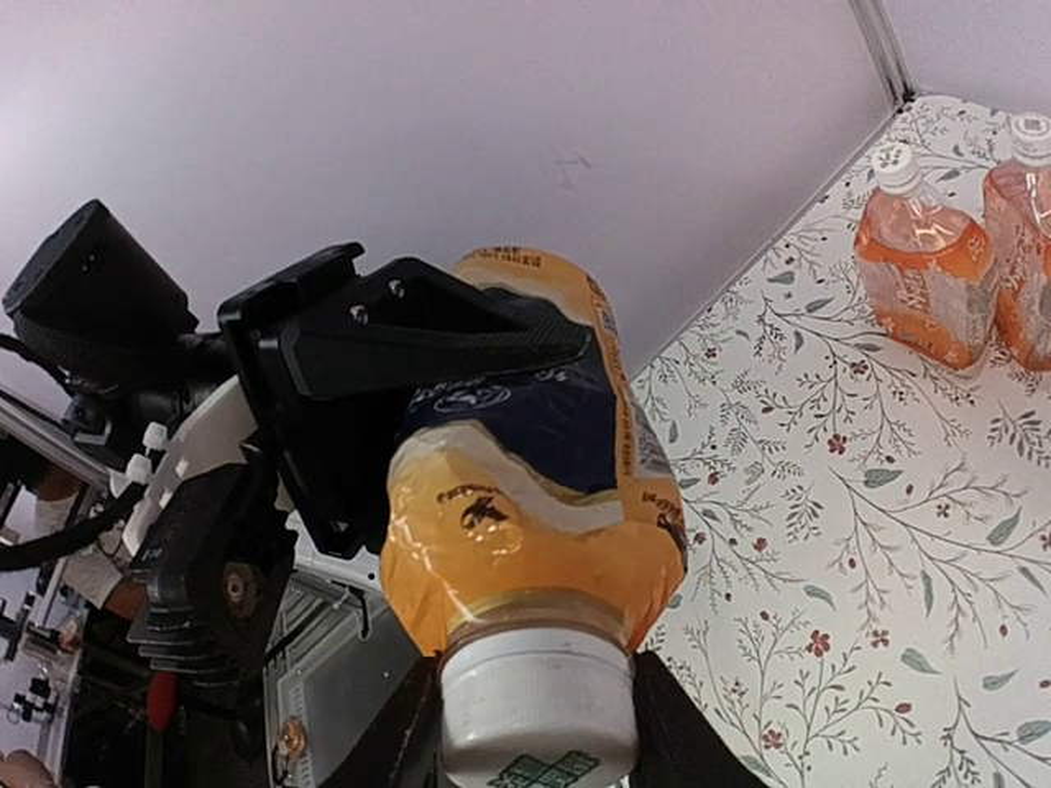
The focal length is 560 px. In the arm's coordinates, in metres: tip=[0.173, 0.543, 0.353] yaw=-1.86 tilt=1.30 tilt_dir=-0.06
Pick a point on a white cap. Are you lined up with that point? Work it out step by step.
White cap: pixel (537, 713)
Where the gripper would land if lowered vertically: (852, 739)
Offset right in the picture ≈ 0.017 m (as if seen from straight overhead; perspective puts the point's pixel left of the landing spot)
Offset up in the picture ≈ -0.013 m (as if seen from straight overhead; perspective puts the point's pixel above the landing spot)
Picture right, in the arm's axes = (cos(yaw), sin(yaw)) = (cos(-1.86), sin(-1.86)) = (-0.285, -0.958)
Picture up, in the arm's axes = (-sin(yaw), cos(yaw)) = (0.958, -0.285)
Move = offset right · picture right + offset up · picture up = 0.017 · (-0.285, -0.958) + (-0.013) · (0.958, -0.285) = (-0.017, -0.013) m
New position = tip + move = (0.173, 0.543) + (-0.017, -0.013) = (0.156, 0.530) m
Length of the move = √((-0.017)² + (-0.013)²) = 0.021 m
Lined up (within 0.02 m)? 0.021 ≥ 0.02, so no
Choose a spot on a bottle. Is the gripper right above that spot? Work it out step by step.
Bottle: pixel (534, 557)
Where the gripper would land if lowered vertically: (852, 739)
Offset right in the picture ≈ 0.016 m (as if seen from straight overhead; perspective puts the point's pixel left of the landing spot)
Offset up in the picture ≈ 0.012 m
Picture right, in the arm's axes = (cos(yaw), sin(yaw)) = (cos(-1.86), sin(-1.86)) = (-0.285, -0.958)
Picture up, in the arm's axes = (-sin(yaw), cos(yaw)) = (0.958, -0.285)
Move = offset right · picture right + offset up · picture up = 0.016 · (-0.285, -0.958) + 0.012 · (0.958, -0.285) = (0.007, -0.019) m
New position = tip + move = (0.173, 0.543) + (0.007, -0.019) = (0.180, 0.524) m
Length of the move = √(0.007² + (-0.019)²) = 0.02025 m
Lined up (within 0.02 m)? 0.02025 ≥ 0.02, so no
